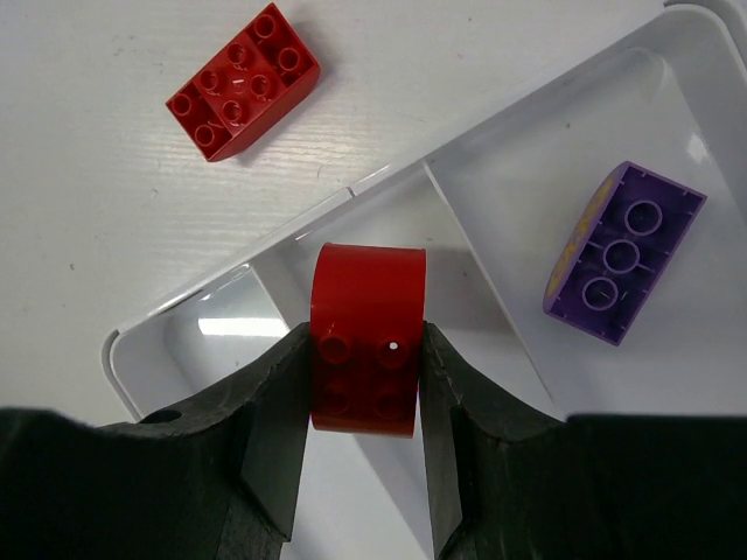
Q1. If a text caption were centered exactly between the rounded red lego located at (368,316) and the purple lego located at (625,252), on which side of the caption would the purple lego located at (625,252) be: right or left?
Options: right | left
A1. right

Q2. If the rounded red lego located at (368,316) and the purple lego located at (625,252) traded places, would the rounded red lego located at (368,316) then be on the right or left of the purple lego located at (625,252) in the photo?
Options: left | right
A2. right

